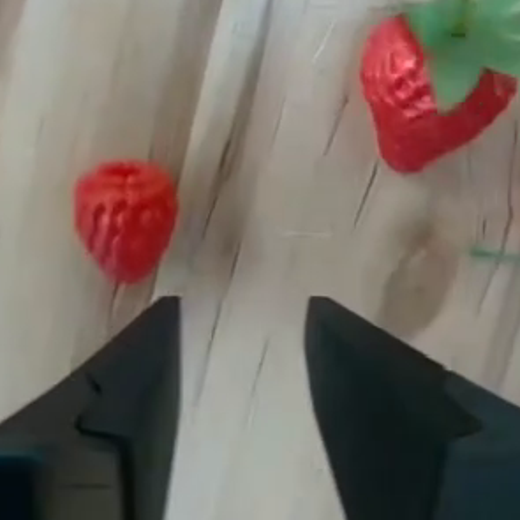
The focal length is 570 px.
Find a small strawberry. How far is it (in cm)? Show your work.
Position in the image: (124, 203)
Edge pixels: (126, 161), (126, 282)
Apparent size = 282 - 161 = 121 px
Physical size ≈ 2.8 cm
Distance from the camera = focal length · physical size / apparent size = 570 · 2.8 / 121 = 13.2 cm
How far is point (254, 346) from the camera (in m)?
0.147
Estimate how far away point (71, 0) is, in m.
0.132
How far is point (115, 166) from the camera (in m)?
0.127
